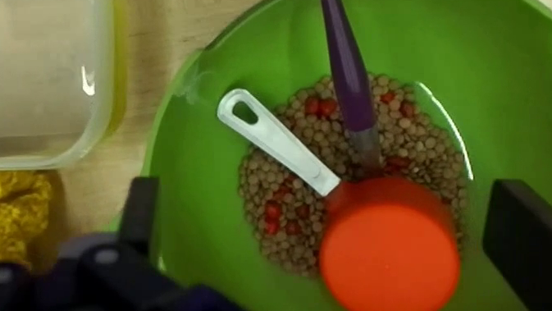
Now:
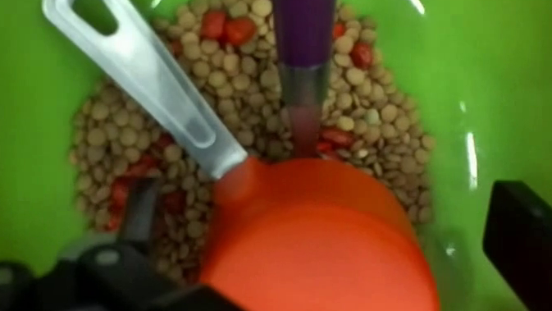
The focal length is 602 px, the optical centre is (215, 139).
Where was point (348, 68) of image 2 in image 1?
[400, 119]
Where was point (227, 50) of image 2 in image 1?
[322, 119]
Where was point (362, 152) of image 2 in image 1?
[415, 169]
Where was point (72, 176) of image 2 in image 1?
[242, 202]
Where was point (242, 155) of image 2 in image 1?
[337, 180]
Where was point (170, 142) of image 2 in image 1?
[295, 177]
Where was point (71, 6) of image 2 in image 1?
[232, 111]
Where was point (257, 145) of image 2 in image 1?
[348, 172]
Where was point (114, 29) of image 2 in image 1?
[255, 120]
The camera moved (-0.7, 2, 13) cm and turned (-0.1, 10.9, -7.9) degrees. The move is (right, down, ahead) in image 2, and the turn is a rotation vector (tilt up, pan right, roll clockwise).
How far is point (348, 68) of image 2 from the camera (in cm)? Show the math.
Match in image 1: (400, 119)
Lens distortion: small
Without the rotation = (400, 119) rotated by (0.1, -10.9, 7.9) degrees = (282, 136)
Shift in y = 136 - 68 = 68 px
Pixels from centre = 136 - 139 = -3 px
Depth = (focal length * move down - pixels from centre * move ahead) / shift = (602 * 2 - (-3) * 13) / 68 = (1204 - (-39)) / 68 = 1243 / 68 = 18.3 cm
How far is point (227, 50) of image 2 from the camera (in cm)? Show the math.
Match in image 1: (322, 119)
Lens distortion: small
Without the rotation = (322, 119) rotated by (0.1, -10.9, 7.9) degrees = (208, 125)
Shift in y = 125 - 50 = 75 px
Pixels from centre = 125 - 139 = -14 px
Depth = (focal length * move down - pixels from centre * move ahead) / shift = (602 * 2 - (-14) * 13) / 75 = (1204 - (-182)) / 75 = 1386 / 75 = 18.5 cm
